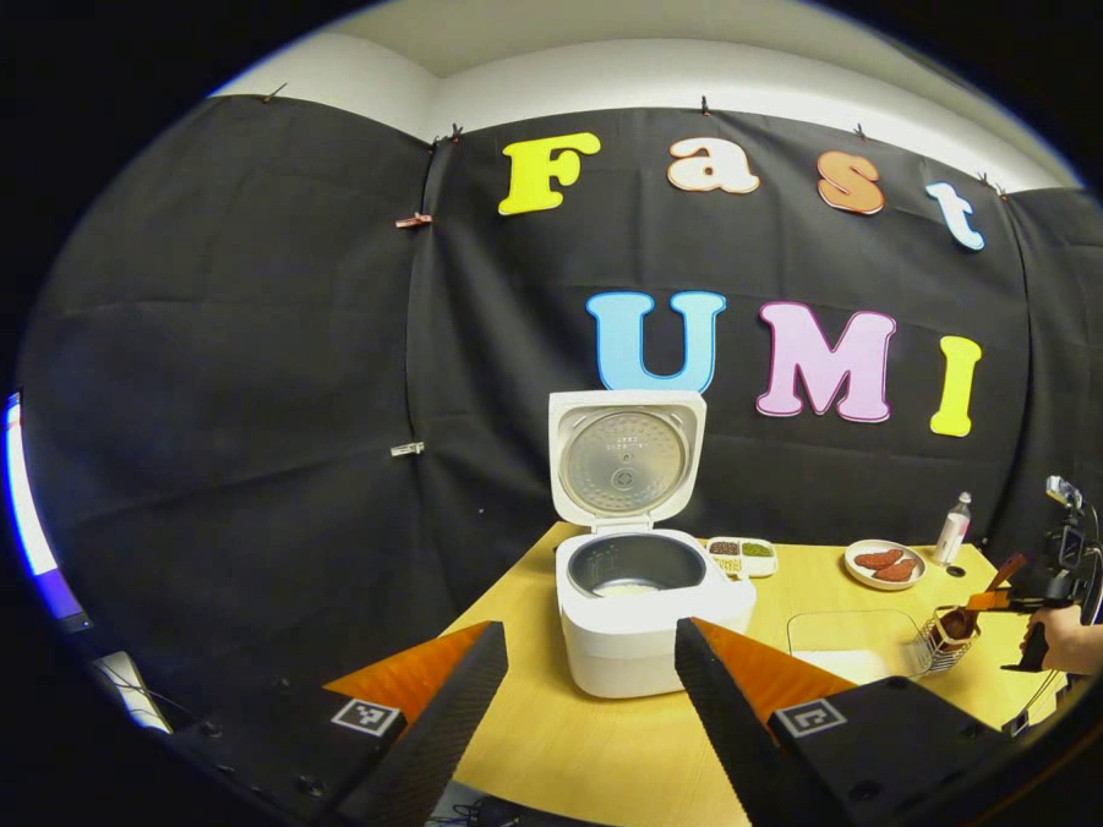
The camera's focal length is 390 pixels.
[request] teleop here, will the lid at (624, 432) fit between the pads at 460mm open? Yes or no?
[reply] Yes.
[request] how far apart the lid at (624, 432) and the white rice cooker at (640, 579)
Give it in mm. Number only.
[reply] 288
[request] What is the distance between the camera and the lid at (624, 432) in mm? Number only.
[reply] 573
